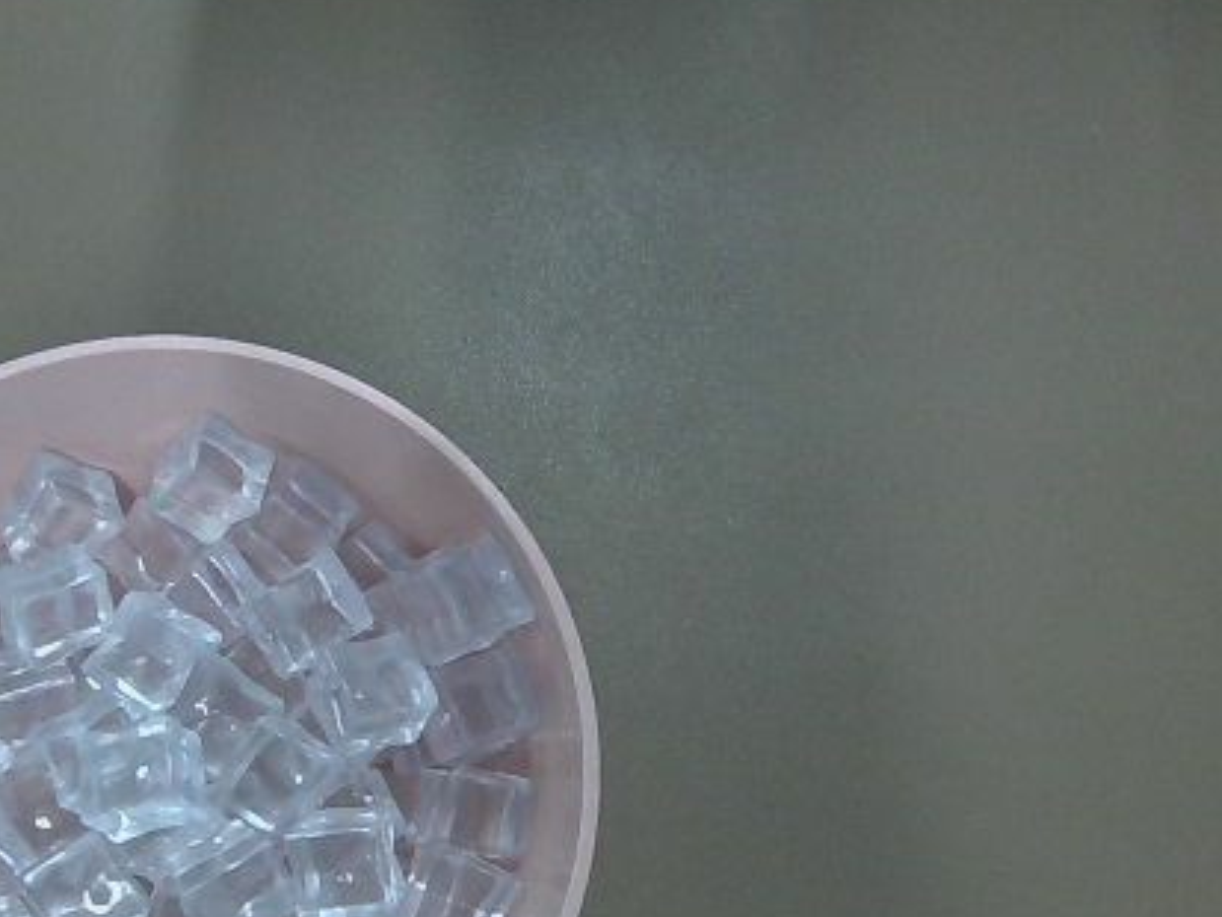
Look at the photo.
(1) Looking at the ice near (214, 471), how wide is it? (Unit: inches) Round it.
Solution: around 1 inch
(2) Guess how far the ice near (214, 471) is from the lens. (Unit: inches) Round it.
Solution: around 13 inches
